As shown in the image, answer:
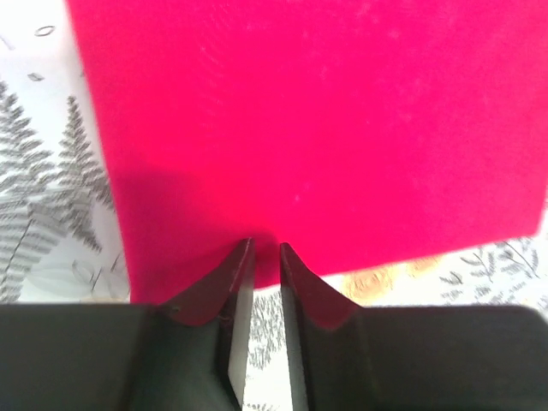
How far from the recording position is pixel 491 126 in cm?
17.9

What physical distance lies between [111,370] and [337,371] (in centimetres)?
2.6

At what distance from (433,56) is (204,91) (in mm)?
106

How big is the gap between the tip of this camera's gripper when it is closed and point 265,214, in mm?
17

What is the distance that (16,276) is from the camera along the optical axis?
0.132 m

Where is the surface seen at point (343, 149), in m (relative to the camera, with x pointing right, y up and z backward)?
(0.036, 0.028, -0.157)

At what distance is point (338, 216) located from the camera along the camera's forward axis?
17.2cm

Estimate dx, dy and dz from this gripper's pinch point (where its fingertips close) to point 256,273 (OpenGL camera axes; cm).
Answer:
(-0.4, -1.5, -2.0)

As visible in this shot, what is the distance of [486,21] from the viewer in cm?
15.2

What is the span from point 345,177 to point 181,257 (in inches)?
3.39

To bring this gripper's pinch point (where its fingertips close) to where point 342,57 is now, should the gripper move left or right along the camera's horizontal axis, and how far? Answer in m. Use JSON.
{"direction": "right", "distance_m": 0.033}

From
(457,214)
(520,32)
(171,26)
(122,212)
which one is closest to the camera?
(171,26)

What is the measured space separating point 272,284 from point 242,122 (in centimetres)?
8.5

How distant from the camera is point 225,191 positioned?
14.6 centimetres

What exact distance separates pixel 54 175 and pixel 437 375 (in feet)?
0.438

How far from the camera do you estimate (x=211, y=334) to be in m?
0.048

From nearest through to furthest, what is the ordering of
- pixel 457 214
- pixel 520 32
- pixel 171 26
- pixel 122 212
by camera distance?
pixel 171 26
pixel 122 212
pixel 520 32
pixel 457 214

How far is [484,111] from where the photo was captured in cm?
17.4

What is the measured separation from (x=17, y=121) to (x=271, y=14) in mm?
95

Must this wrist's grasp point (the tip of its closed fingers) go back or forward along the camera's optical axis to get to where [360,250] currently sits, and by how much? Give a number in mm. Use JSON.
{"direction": "forward", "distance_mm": 37}

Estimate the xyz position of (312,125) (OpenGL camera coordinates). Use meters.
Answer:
(0.020, 0.036, -0.147)

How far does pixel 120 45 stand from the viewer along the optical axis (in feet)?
0.364

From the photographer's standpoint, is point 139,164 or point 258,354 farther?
point 258,354

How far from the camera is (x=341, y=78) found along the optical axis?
142mm

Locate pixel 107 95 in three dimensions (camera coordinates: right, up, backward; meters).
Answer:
(-0.056, 0.039, -0.116)

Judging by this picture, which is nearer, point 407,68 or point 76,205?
point 76,205

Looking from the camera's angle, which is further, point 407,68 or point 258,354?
point 258,354
